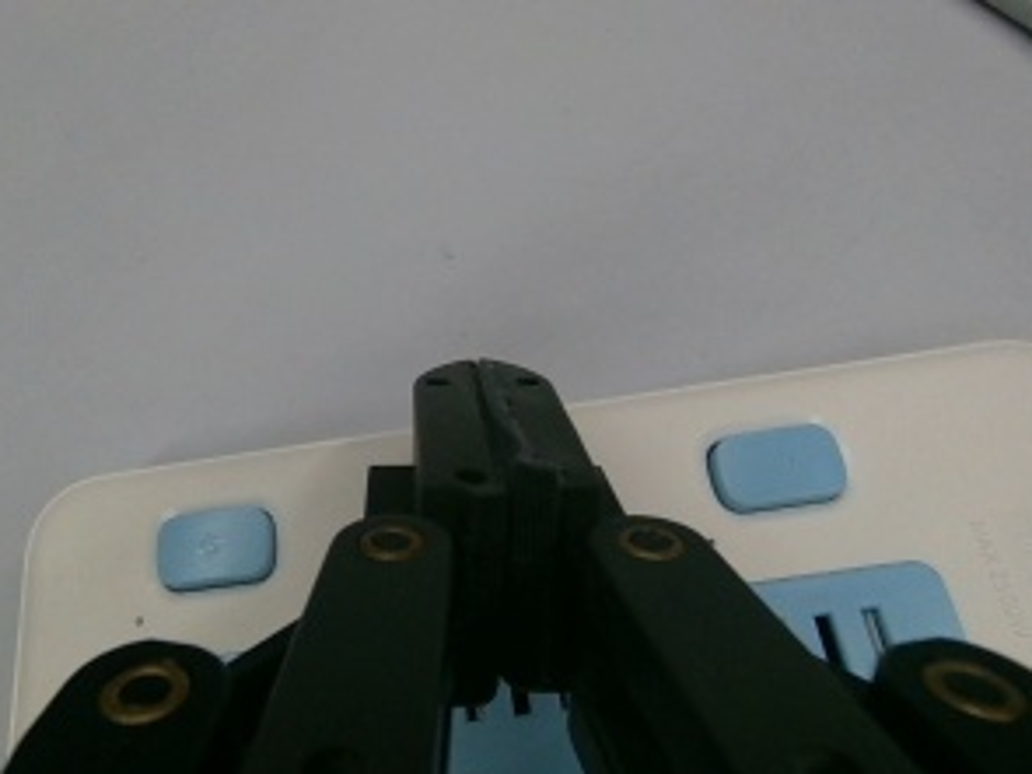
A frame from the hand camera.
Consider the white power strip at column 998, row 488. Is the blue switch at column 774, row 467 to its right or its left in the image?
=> Left
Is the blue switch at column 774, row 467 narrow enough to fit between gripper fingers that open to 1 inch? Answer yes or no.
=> Yes
